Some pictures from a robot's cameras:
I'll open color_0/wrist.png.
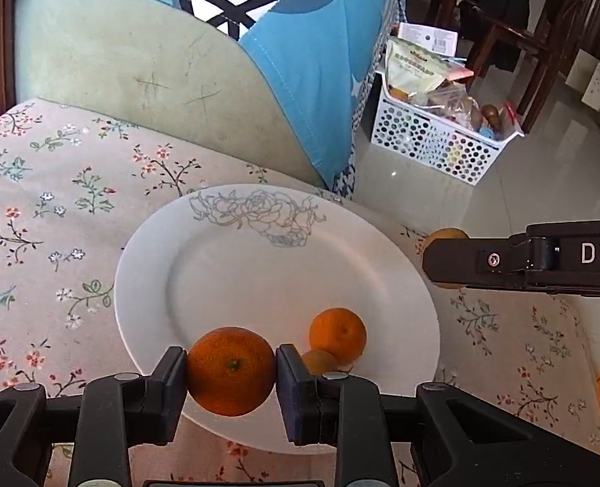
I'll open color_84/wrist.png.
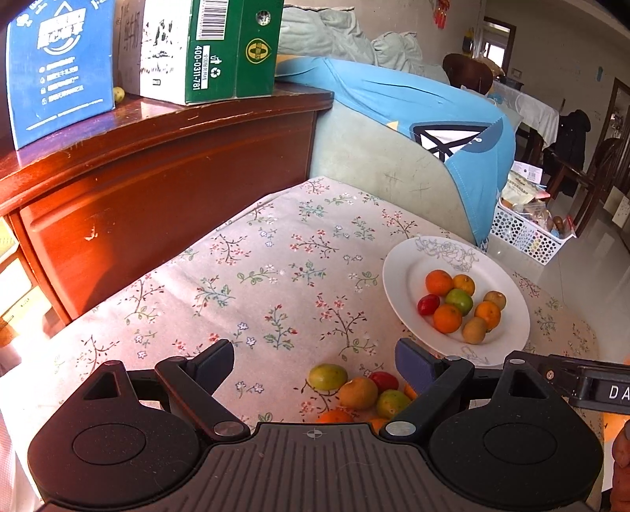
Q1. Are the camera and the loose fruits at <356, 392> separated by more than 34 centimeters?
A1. Nope

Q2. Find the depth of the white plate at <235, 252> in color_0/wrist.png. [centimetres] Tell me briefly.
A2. Somewhere near 30.3 centimeters.

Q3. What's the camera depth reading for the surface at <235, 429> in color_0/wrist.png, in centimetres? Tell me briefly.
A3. The camera is 20.6 centimeters from the surface at <235, 429> in color_0/wrist.png.

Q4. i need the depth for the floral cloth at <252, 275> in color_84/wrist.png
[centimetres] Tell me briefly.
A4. 32.2 centimeters.

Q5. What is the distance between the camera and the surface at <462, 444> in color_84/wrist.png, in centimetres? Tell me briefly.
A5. About 5.0 centimeters from the camera.

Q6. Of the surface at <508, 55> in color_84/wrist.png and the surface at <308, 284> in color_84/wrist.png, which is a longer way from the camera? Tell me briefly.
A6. The more distant is the surface at <508, 55> in color_84/wrist.png.

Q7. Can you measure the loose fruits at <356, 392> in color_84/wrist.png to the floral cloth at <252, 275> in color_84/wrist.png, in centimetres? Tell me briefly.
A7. About 17.3 centimeters apart.

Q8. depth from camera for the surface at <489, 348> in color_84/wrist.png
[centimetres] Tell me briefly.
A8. Maybe 26.6 centimeters.

